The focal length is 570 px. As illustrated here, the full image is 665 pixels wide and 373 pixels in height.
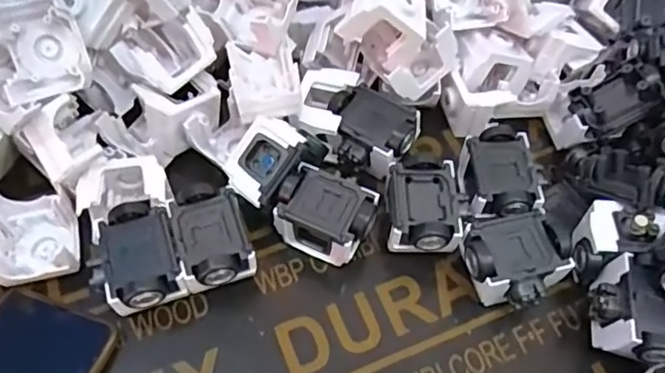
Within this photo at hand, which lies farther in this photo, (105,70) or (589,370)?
(105,70)

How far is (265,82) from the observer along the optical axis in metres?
0.410

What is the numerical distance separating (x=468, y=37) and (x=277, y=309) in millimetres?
244

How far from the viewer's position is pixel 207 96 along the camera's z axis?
40.6 centimetres

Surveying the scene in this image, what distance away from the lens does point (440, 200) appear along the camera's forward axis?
1.214 feet

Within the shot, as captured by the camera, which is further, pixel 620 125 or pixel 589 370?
pixel 620 125

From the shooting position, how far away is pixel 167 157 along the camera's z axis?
0.414 meters

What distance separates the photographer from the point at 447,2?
1.433 ft

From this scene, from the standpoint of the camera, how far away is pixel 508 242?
0.356 metres

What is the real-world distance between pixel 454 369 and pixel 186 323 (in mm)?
168

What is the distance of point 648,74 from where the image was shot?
0.401 metres

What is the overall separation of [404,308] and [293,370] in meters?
0.081

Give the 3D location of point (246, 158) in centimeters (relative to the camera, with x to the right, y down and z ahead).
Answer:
(-5.6, -1.9, 37.8)

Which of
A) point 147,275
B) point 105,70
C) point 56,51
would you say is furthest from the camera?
point 105,70

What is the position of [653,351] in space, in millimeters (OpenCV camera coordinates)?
(180, 93, 316)

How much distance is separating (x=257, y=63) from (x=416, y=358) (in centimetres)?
22.7

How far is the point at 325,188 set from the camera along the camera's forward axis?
368 millimetres

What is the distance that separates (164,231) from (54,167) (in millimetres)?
79

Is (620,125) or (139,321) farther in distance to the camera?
(620,125)

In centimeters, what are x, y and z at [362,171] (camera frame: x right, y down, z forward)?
(2.2, -1.1, 41.7)

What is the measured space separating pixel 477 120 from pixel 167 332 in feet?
0.858

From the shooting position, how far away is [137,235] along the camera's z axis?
347mm

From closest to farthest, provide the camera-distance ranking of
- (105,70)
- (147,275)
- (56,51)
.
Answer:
(147,275) → (56,51) → (105,70)
